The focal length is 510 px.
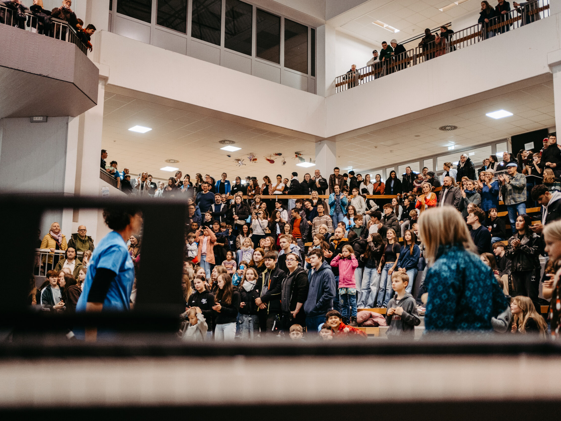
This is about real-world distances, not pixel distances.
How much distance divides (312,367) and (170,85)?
14.6m

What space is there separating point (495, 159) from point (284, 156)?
8854mm

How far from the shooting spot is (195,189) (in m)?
13.8

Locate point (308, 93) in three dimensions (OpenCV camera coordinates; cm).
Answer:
(95, -395, 1743)

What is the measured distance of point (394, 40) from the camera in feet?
54.7

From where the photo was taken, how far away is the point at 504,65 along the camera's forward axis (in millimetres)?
13323

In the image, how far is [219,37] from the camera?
1651cm

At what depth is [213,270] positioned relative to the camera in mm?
8707

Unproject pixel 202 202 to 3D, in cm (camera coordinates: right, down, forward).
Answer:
(-194, -19, 1278)

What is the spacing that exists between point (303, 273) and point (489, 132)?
13001 millimetres

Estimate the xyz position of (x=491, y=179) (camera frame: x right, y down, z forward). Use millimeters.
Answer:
(4012, -587, 9834)

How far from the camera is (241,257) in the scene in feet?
34.7

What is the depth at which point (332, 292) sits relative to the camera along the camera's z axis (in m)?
6.73

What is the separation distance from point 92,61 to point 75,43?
4.40 feet

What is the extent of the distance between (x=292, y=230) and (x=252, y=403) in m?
11.3

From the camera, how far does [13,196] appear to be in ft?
2.30

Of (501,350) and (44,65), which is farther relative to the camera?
(44,65)

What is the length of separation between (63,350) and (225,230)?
439 inches

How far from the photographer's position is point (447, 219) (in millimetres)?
2262

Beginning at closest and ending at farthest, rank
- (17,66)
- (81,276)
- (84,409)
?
(84,409) → (81,276) → (17,66)

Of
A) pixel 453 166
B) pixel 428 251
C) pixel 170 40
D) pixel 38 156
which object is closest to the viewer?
pixel 428 251

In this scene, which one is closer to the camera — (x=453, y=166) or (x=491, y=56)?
(x=491, y=56)
